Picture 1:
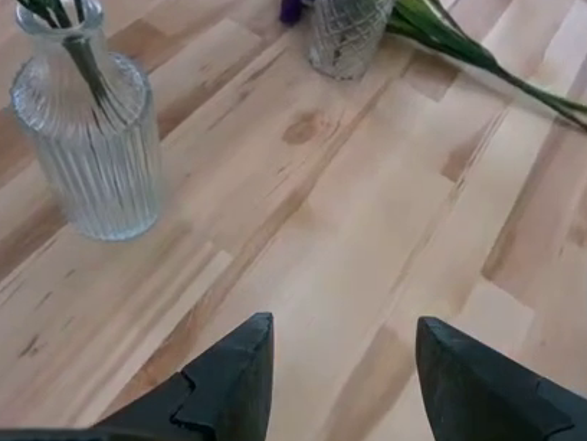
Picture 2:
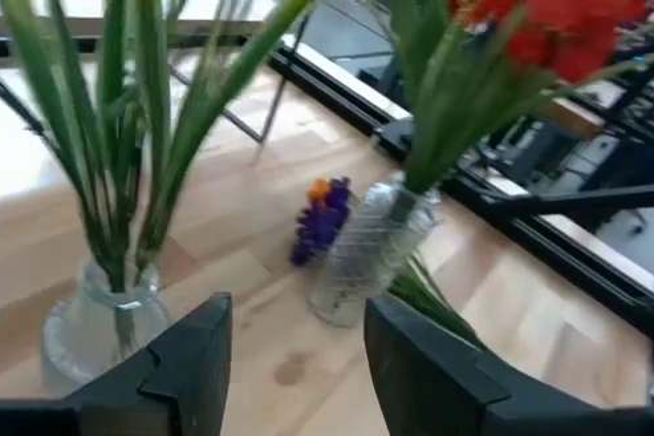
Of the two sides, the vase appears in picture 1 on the left.
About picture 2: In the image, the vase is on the left.
